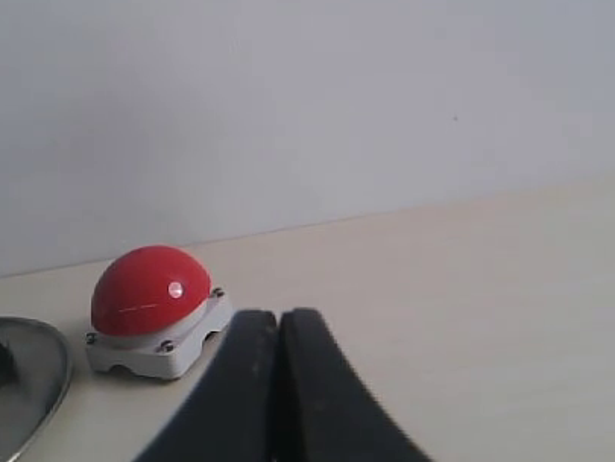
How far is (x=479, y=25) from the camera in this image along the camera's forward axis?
0.63m

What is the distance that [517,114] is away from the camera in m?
0.66

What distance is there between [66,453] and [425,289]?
0.28 metres

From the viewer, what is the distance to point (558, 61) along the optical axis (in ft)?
2.10

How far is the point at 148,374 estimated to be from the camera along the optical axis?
0.53 m

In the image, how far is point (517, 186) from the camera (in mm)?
694

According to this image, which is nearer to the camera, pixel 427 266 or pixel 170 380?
pixel 170 380

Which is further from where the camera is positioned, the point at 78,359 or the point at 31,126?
the point at 31,126

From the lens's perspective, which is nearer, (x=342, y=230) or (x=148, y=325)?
(x=148, y=325)

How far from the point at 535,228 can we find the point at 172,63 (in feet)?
1.11

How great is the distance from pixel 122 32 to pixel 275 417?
1.929 ft

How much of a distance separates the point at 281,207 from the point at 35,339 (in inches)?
9.70

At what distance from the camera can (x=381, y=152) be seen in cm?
68.1

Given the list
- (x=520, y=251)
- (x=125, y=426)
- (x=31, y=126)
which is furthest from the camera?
(x=31, y=126)

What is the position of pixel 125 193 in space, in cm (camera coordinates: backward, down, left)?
(-70.5, -3.5, 17.3)

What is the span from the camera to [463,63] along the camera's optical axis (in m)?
0.64

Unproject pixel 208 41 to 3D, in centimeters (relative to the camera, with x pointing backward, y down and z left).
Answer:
(-63.6, -16.4, 8.6)

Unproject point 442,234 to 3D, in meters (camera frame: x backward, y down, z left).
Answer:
(-0.647, 0.003, -0.115)

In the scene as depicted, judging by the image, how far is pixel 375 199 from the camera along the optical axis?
703 millimetres

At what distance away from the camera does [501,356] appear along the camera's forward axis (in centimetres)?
48.7

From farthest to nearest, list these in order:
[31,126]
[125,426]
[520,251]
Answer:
[31,126] > [520,251] > [125,426]

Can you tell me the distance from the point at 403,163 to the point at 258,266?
0.531 ft

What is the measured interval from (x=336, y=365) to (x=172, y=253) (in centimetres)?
46.7
